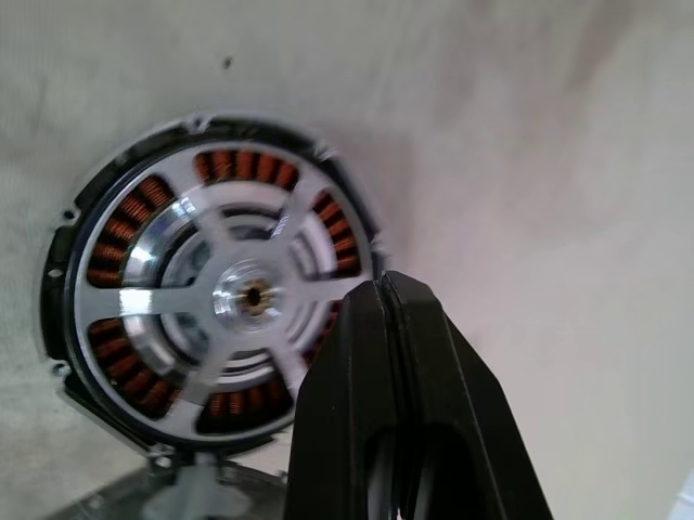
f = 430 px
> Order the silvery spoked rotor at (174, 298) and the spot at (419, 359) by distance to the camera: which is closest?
spot at (419, 359)
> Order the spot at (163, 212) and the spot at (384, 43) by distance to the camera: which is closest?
spot at (163, 212)
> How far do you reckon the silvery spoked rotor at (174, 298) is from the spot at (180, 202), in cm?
2.5
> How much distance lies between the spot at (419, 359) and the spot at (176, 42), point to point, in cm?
9.9
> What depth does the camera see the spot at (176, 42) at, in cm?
10.8
